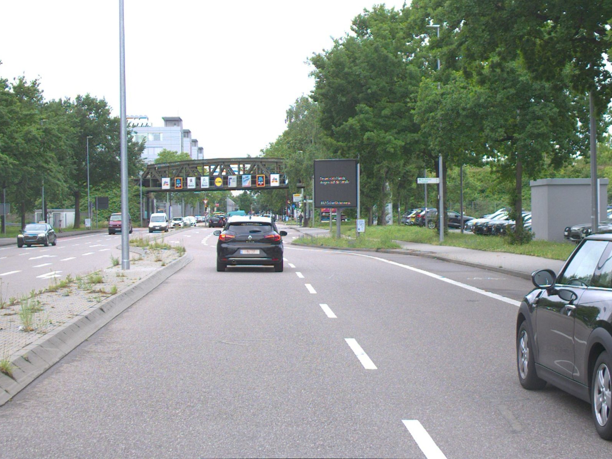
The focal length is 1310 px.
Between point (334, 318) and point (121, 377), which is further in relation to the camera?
point (334, 318)

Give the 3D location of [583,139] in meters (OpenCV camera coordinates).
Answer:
(9.99, -3.22, 47.13)

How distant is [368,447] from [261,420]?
125 cm

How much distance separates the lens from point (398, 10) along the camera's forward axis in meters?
71.5

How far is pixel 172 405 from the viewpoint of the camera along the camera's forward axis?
1033cm

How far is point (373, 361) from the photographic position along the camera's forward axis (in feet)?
44.3

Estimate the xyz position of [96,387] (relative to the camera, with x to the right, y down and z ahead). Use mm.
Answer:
(-1788, 1344, 11194)

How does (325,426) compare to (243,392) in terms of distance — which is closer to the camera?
(325,426)

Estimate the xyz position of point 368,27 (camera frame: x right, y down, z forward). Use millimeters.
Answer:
(3490, -11167, 72909)

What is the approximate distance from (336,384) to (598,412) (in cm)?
282

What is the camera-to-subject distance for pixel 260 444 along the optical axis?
869cm

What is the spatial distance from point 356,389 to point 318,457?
3.12 meters

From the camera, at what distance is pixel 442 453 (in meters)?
8.43

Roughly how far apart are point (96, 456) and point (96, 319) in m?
8.24

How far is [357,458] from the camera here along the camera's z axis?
27.1ft

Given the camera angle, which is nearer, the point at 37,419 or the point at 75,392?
the point at 37,419

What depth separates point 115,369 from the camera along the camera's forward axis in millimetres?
12559

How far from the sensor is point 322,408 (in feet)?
33.6

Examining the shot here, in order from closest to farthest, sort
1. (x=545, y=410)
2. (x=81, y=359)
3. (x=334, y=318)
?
1. (x=545, y=410)
2. (x=81, y=359)
3. (x=334, y=318)

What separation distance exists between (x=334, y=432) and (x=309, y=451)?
712 millimetres

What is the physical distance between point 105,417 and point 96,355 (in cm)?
400

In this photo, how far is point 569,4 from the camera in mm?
27559

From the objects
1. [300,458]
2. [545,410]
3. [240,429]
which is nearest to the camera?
[300,458]
